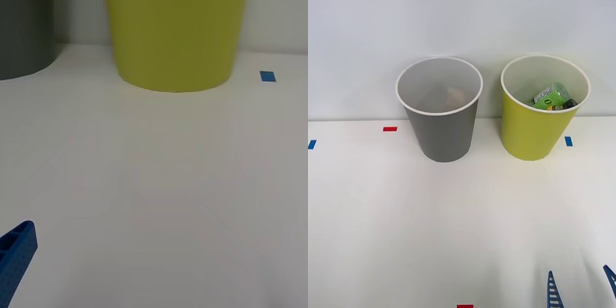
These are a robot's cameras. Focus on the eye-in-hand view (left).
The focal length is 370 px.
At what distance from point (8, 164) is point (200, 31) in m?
0.24

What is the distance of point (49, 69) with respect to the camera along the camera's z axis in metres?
0.51

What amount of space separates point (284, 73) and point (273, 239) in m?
0.32

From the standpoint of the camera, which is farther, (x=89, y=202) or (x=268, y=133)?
(x=268, y=133)

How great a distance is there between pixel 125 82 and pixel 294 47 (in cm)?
29.1

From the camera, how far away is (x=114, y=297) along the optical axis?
0.710ft

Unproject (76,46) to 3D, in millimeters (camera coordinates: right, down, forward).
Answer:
(-124, -174, 591)

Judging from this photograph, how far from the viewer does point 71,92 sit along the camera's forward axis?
0.44 metres

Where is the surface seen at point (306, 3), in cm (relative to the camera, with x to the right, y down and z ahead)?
(23.0, -22.7, 52.9)

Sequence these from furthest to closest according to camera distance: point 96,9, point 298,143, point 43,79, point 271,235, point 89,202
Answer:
point 96,9 → point 43,79 → point 298,143 → point 89,202 → point 271,235

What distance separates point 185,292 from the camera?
0.22 metres

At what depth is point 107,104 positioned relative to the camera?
41.8 centimetres

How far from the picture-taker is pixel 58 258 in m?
0.24

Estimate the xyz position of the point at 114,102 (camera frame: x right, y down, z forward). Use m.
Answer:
(-0.045, -0.058, 0.420)

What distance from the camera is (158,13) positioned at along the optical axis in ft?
1.28

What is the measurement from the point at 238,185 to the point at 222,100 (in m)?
0.16

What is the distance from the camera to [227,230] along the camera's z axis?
10.15 inches

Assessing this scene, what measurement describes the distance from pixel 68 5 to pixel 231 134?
0.37 metres

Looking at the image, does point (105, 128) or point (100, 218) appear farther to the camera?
point (105, 128)

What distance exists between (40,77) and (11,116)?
0.356 feet

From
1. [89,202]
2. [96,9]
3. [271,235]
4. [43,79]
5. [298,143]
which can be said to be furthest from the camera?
[96,9]

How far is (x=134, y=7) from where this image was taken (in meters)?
0.40

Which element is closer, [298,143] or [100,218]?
[100,218]
